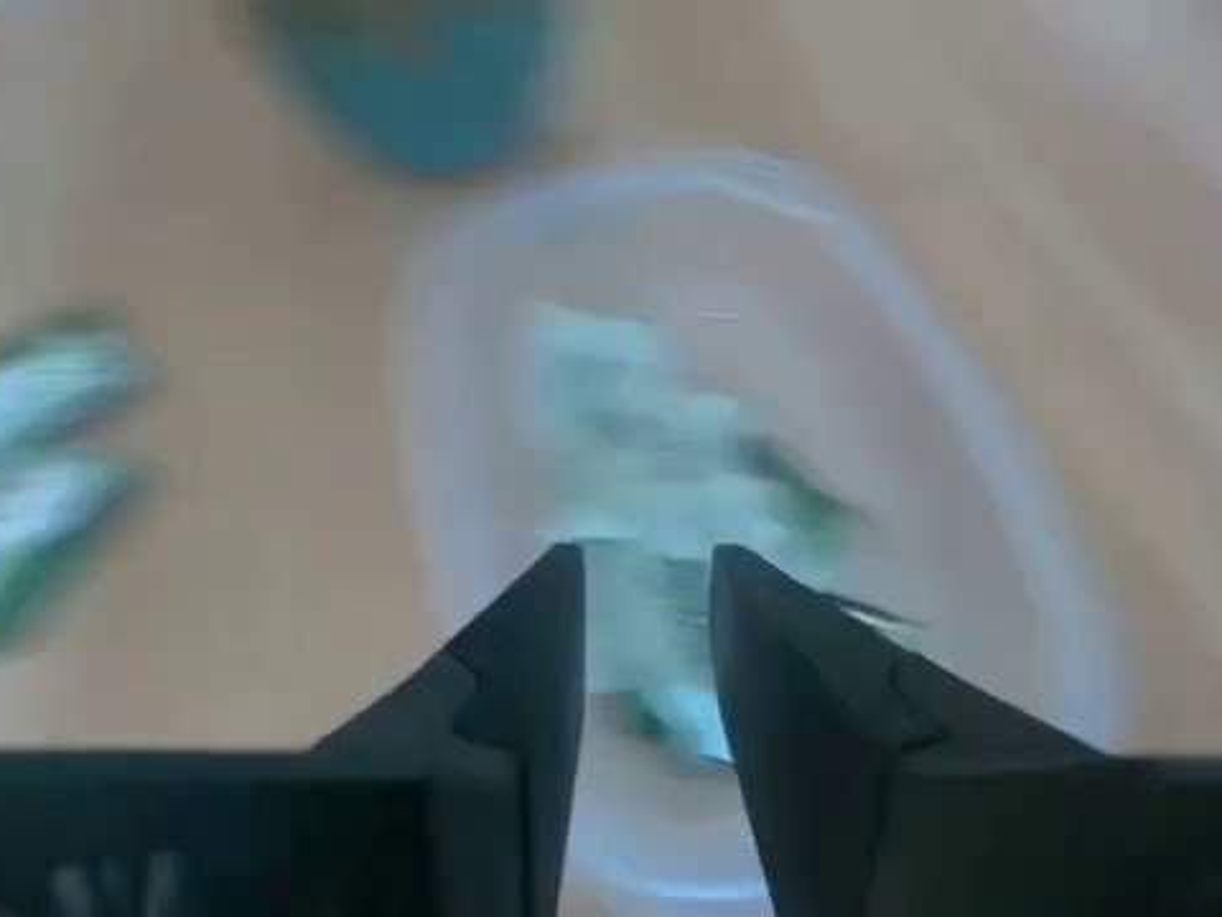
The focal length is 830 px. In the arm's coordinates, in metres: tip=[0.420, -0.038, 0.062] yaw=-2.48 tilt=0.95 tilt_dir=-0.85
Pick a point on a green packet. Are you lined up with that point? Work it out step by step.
Green packet: pixel (19, 536)
Going straight down, the gripper lands at: (655, 734)
Gap right in the image ≈ -0.151 m
Gap up in the image ≈ 0.048 m
Image right, in the arm's axes = (cos(yaw), sin(yaw)) = (cos(-2.48), sin(-2.48)) = (-0.789, -0.614)
Image up, in the arm's axes = (-sin(yaw), cos(yaw)) = (0.614, -0.789)
Move = gap right × image right + gap up × image up = -0.151 × (-0.789, -0.614) + 0.048 × (0.614, -0.789) = (0.149, 0.055) m
New position = tip + move = (0.420, -0.038) + (0.149, 0.055) = (0.569, 0.017) m
Length of the move = √(0.149² + 0.055²) = 0.159 m
Lined up (within 0.02 m)? 0.159 ≥ 0.02, so no
